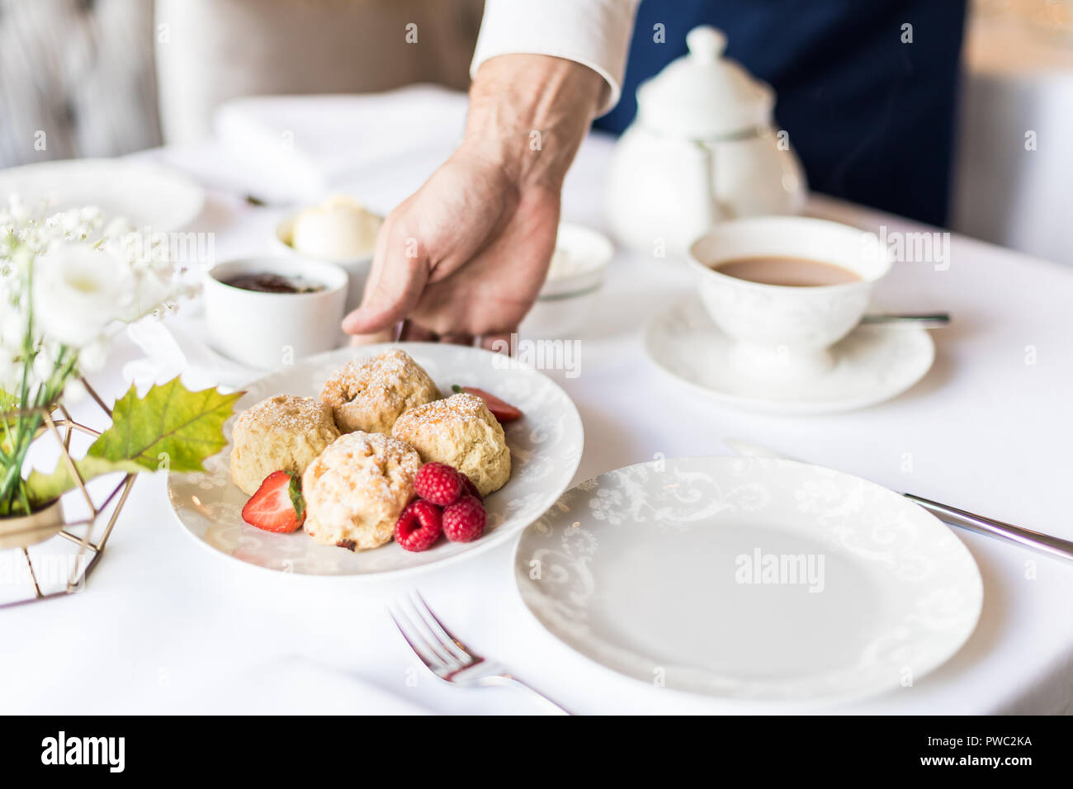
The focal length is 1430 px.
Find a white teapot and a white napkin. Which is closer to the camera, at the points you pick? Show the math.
White teapot: pixel (700, 152), depth ≈ 91.2 cm
White napkin: pixel (332, 136), depth ≈ 112.8 cm
Comparison: 91.2 < 112.8
Closer: white teapot
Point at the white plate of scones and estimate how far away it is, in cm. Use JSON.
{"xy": [380, 459], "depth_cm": 66.4}
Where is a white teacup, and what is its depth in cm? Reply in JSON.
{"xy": [786, 310], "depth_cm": 77.3}
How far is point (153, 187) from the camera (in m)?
1.024
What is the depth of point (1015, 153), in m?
1.314
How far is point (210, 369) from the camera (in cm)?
80.2
